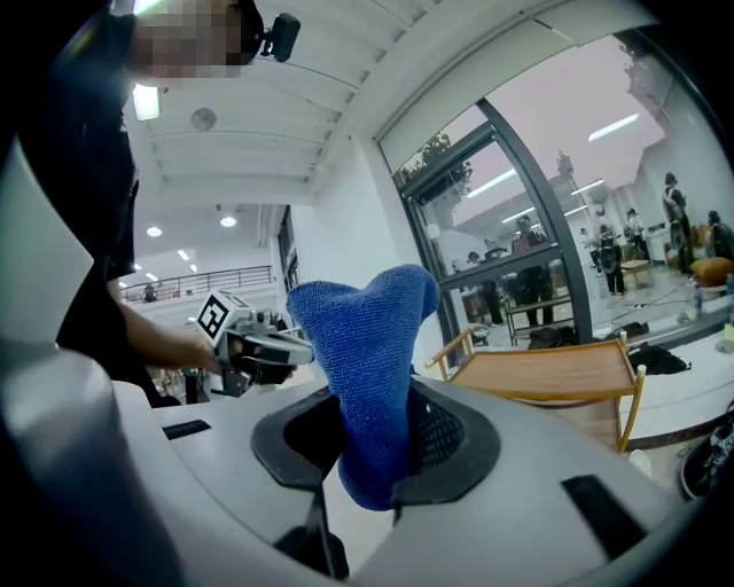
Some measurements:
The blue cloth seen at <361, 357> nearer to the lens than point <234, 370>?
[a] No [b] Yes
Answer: [b]
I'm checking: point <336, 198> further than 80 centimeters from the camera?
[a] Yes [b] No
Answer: [a]
